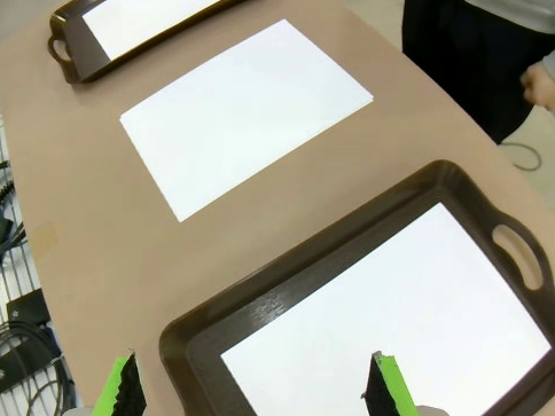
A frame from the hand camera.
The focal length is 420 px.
The range from the camera to the spot at pixel (359, 208) is 45.3 centimeters.
Measured from the camera, the spot at pixel (43, 306) is 61.1 centimeters away.
For the spot at pixel (260, 208) versus the spot at pixel (16, 236), the deeper object is the spot at pixel (16, 236).
Seen from the camera, of the spot at pixel (330, 50) and the spot at pixel (475, 233) the further one is the spot at pixel (330, 50).
The distance between the camera and the spot at pixel (357, 275) comes out to 42.8 centimeters.
